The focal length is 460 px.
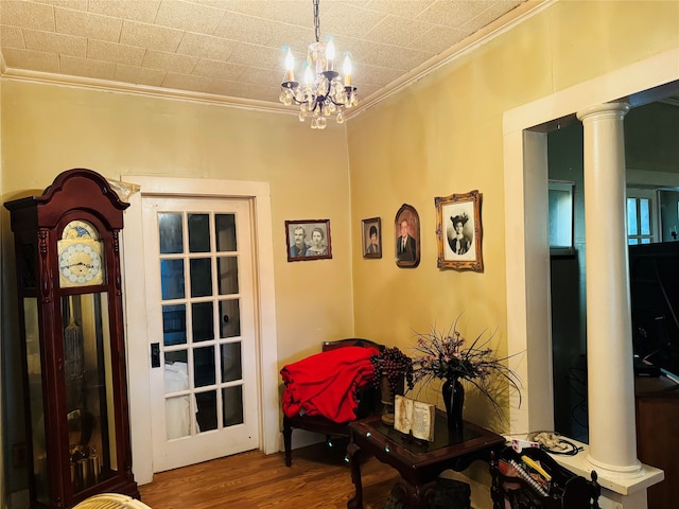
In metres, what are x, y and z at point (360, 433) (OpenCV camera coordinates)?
(0.11, 0.96, 2.46)

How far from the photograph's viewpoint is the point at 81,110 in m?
2.93

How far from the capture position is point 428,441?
7.29ft

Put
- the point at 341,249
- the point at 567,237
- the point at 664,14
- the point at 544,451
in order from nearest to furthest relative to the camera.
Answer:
the point at 664,14
the point at 544,451
the point at 567,237
the point at 341,249

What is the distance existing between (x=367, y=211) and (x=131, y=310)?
6.04 feet

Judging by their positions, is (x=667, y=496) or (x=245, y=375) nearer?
(x=667, y=496)

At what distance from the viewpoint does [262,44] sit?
8.09ft

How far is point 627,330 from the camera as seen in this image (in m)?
1.92

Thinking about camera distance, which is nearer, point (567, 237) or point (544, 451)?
point (544, 451)

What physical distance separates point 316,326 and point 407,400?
57.3 inches

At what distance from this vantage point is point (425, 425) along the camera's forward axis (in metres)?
2.23

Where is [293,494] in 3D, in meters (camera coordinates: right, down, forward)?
(-0.29, 1.51, 2.88)

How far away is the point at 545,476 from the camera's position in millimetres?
1929

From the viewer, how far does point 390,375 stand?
9.31 feet

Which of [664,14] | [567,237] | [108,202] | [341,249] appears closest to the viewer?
[664,14]

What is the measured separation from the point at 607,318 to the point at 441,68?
170cm

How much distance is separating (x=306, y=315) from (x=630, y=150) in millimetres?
2712

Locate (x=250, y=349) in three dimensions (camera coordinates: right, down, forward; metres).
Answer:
(-0.68, 0.73, 3.53)

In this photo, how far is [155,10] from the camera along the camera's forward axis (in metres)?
2.09

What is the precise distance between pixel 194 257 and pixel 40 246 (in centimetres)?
110

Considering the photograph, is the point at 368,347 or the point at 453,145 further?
the point at 368,347

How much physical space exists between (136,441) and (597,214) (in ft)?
9.97

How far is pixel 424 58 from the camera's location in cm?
274
